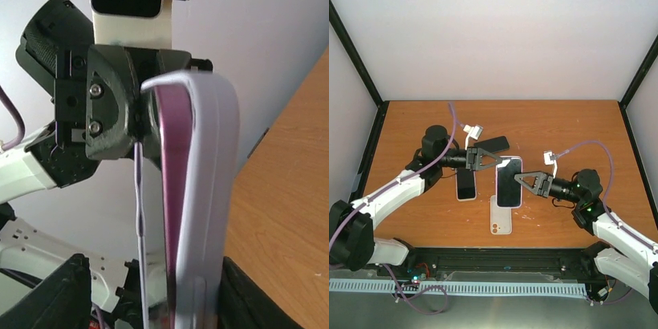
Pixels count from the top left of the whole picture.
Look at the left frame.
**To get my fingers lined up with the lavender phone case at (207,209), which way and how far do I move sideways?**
Centering the tool tip on the lavender phone case at (207,209) calls for a sideways translation of 1.2 cm right.

